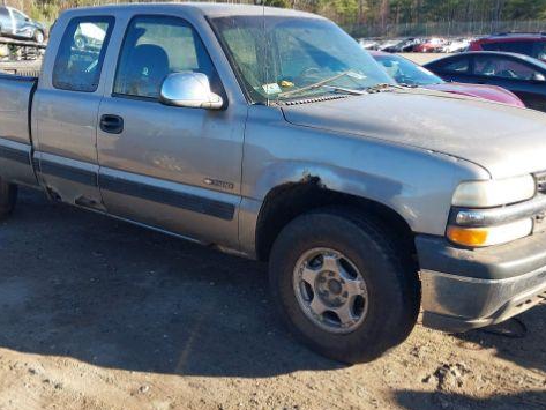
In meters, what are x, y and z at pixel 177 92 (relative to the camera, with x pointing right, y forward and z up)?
(-0.56, 3.56, 0.66)

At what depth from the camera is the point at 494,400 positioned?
3.24 m

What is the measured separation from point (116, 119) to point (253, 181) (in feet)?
4.07

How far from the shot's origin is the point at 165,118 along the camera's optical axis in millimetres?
3985

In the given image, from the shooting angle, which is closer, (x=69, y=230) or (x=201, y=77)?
(x=201, y=77)

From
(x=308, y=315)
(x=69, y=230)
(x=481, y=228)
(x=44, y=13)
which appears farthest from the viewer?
(x=44, y=13)

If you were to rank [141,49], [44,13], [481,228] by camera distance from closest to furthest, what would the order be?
[481,228]
[141,49]
[44,13]

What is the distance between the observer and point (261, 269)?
4870 millimetres

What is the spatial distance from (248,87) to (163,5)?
105 cm

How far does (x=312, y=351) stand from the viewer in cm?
364

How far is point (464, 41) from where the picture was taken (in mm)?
59038

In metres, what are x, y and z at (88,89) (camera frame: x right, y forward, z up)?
(-1.37, 4.48, 0.85)

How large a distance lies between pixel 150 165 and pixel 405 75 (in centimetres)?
607

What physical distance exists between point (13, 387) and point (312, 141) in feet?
6.79

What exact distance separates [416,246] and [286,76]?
148cm

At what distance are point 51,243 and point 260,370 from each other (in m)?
2.72

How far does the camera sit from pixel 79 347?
365cm

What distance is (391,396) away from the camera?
326 centimetres

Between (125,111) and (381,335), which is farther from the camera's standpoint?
(125,111)

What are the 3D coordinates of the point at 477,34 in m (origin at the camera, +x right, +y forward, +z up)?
(25.05, 75.44, 20.98)

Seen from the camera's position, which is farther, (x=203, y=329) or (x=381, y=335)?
(x=203, y=329)

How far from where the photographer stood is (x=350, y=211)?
3365 mm

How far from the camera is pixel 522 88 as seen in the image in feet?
38.6
